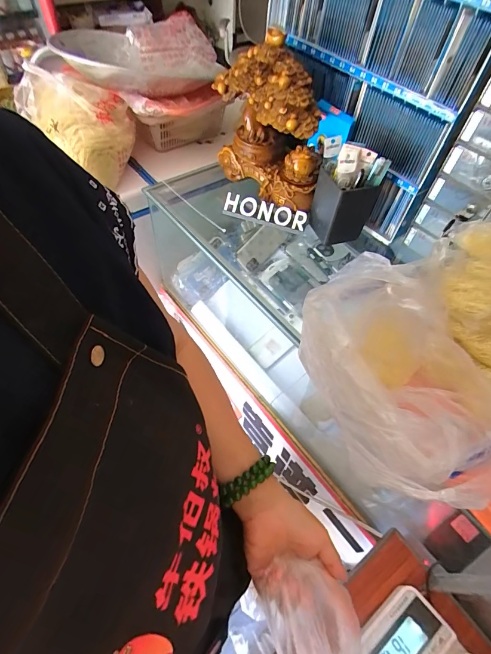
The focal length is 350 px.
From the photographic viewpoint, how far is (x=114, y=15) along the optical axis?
6.427ft

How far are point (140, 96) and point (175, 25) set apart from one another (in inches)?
5.92

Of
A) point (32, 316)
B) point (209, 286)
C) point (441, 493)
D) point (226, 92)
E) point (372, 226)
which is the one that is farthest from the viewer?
point (209, 286)

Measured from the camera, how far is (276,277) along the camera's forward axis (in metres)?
1.003

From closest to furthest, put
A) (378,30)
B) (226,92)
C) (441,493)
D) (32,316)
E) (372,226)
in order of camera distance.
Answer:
(32,316)
(441,493)
(378,30)
(226,92)
(372,226)

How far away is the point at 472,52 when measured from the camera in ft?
1.546

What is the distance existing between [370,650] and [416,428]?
9.94 inches

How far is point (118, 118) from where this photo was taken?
2.676ft

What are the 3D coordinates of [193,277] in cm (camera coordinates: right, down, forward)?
(-14.5, -13.9, 97.7)

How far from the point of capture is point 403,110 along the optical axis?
0.601 meters

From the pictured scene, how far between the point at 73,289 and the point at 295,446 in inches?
27.74

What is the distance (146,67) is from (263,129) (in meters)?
0.290

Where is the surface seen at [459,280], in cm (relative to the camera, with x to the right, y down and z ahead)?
(30.2, -6.6, 49.8)

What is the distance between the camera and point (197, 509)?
25.9 centimetres

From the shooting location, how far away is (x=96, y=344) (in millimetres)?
208

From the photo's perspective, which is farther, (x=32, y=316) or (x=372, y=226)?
(x=372, y=226)

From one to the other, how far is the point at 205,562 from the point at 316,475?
0.579 m

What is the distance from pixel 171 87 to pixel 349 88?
0.383m

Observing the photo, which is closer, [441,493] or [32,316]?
[32,316]

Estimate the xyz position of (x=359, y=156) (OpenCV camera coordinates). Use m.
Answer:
(0.205, -0.305, 0.630)

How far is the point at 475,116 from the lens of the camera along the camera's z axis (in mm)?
533

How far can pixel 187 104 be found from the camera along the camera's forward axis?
0.825 m

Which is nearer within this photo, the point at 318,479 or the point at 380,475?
the point at 380,475
